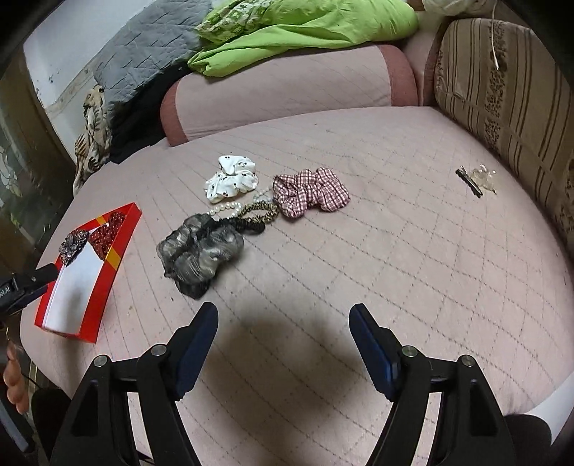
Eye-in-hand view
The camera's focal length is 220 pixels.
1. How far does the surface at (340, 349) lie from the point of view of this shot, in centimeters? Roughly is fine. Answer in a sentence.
The surface at (340, 349) is at a depth of 16 cm.
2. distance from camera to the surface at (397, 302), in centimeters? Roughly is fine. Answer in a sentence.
The scene depth at the surface at (397, 302) is 17 cm.
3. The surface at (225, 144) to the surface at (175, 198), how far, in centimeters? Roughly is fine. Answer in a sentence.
The surface at (225, 144) and the surface at (175, 198) are 19 cm apart.
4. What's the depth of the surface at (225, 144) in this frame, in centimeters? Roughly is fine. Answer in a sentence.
The picture puts the surface at (225, 144) at a depth of 46 cm.
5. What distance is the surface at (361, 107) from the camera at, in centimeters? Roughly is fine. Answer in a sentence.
The camera is separated from the surface at (361, 107) by 49 cm.
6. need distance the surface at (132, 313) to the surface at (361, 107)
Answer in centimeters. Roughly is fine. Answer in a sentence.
The surface at (132, 313) and the surface at (361, 107) are 68 cm apart.
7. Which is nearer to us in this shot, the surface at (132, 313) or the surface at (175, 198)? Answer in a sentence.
Comparing the surface at (132, 313) and the surface at (175, 198), the smaller distance from the camera belongs to the surface at (132, 313).
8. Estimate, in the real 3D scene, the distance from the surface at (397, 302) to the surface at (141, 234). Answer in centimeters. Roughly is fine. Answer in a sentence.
In the real scene, the surface at (397, 302) and the surface at (141, 234) are separated by 38 cm, point to point.
